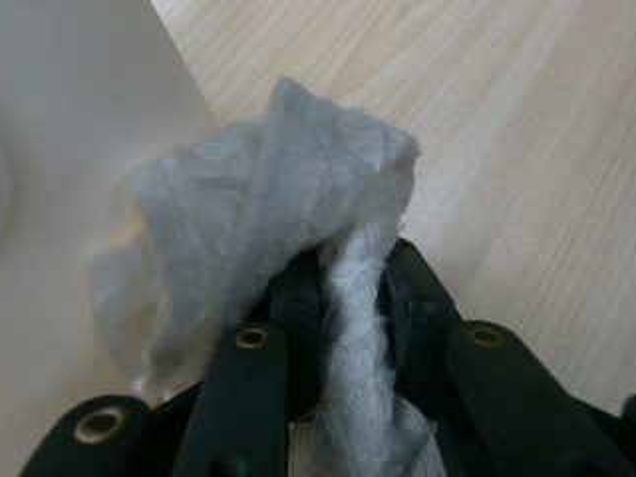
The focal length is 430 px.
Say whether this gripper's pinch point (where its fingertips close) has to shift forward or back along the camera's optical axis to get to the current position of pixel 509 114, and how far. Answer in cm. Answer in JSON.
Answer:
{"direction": "forward", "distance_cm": 3.5}

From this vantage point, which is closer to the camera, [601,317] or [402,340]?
[402,340]

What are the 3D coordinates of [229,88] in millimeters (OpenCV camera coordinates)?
(-37, -63, 179)

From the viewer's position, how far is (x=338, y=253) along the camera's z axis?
90 millimetres

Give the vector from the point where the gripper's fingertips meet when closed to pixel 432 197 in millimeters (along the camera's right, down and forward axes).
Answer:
(29, -20, 28)

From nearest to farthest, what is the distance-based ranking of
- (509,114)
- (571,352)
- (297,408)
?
(297,408)
(571,352)
(509,114)

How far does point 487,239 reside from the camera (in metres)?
0.130

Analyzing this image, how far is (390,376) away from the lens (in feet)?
0.262

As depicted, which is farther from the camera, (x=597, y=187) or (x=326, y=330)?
(x=597, y=187)

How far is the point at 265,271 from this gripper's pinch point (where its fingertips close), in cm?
3.2

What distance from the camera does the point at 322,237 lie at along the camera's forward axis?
9.0 centimetres

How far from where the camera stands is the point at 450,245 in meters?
0.132

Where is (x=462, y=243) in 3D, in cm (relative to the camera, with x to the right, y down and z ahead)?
(4.4, 0.2, 13.2)

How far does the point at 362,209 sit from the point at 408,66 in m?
0.100

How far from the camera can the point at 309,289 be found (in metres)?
0.081

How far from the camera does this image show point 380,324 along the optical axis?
0.084 m

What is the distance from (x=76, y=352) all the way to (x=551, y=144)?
160 millimetres

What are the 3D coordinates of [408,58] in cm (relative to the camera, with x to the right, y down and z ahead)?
(3.5, -7.0, 16.8)

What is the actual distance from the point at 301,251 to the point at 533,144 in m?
0.095

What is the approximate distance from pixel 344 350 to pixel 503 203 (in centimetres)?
8.2

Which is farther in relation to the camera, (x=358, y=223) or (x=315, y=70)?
(x=315, y=70)

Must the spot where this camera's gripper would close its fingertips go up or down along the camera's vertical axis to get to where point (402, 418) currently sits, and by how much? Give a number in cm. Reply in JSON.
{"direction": "down", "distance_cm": 2.6}

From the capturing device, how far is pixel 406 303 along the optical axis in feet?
0.254

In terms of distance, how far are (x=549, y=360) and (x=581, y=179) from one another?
57 mm

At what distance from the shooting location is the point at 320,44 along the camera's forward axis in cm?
18.0

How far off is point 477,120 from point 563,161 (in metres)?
0.031

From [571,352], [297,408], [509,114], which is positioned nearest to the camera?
[297,408]
